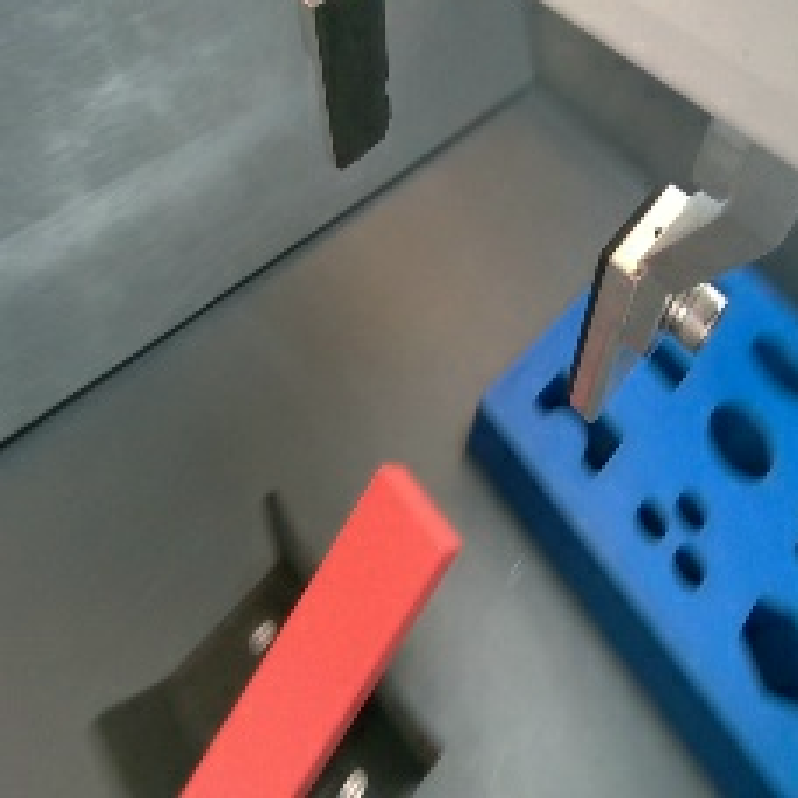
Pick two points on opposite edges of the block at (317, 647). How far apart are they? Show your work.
Real span ~ 4.4 cm
Edge pixels: (285, 627), (374, 682)
Span in the image = sqrt((374 - 285)**2 + (682 - 627)**2) = 105 px
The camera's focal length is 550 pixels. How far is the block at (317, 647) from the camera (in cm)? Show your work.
Depth = focal length * real span / span in the image = 550 * 4.4 / 105 = 23.0 cm
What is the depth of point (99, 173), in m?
0.350
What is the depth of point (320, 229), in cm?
44.6
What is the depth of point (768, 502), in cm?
33.1
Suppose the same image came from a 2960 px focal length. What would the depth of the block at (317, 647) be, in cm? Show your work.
Depth = focal length * real span / span in the image = 2960 * 4.4 / 105 = 124.0 cm
